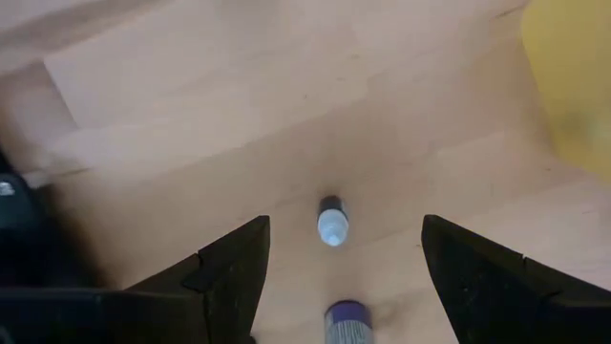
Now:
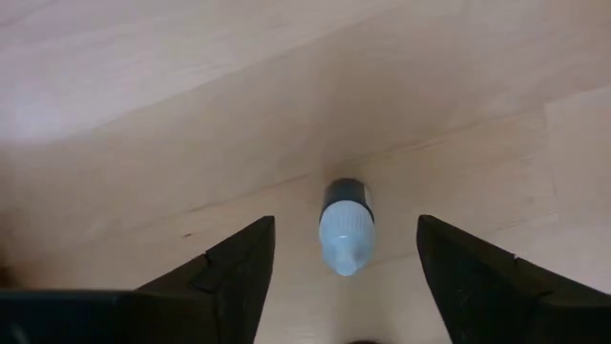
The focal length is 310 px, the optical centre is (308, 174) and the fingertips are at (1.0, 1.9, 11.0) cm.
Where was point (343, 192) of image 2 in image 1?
[329, 204]
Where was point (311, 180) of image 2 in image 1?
[310, 197]
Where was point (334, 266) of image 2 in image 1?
[327, 242]
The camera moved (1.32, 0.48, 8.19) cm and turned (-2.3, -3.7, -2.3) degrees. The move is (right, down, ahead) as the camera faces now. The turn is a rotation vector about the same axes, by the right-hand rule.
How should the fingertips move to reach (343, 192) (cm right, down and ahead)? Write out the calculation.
Match in image 1: (329, 204)
Lens distortion: small
With the camera's turn undone = (329, 204) rotated by (2.3, 3.7, 2.3) degrees = (348, 193)
Shift in x = 348 - 343 = 5 px, too small to triangulate
Depth by eye ≈ 10.8 cm
Right of the camera = (x - centre x) * depth / focal length = (343 - 308) * 10.8 / 310 = 1.2 cm
Down from the camera = (y - centre y) * depth / focal length = (192 - 174) * 10.8 / 310 = 0.6 cm
Offset = (right, down, depth) - fingertips = (1.2, 0.6, 10.8) - (1.0, 1.9, 11.0) = (0.2, -1.3, -0.2) cm
Is that point where the fingertips would close? maybe
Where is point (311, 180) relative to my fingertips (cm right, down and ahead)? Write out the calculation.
Match in image 1: (310, 197)
Lens distortion: small
With the camera's turn undone = (310, 197) rotated by (2.3, 3.7, 2.3) degrees = (329, 185)
Shift in x = 329 - 311 = 18 px
Pixels from centre = 329 - 308 = 21 px
Depth = (focal length * move right - pixels from centre * move ahead) / shift = (310 * 1.32 - 21 * 8.19) / 18 = (409.2 - 171.99) / 18 = 237.21 / 18 = 13.2 cm
Right of the camera = (x - centre x) * depth / focal length = (311 - 308) * 13.2 / 310 = 0.1 cm
Down from the camera = (y - centre y) * depth / focal length = (180 - 174) * 13.2 / 310 = 0.3 cm
Offset = (right, down, depth) - fingertips = (0.1, 0.3, 13.2) - (1.0, 1.9, 11.0) = (-0.9, -1.6, 2.2) cm
Is that point where the fingertips would close? no
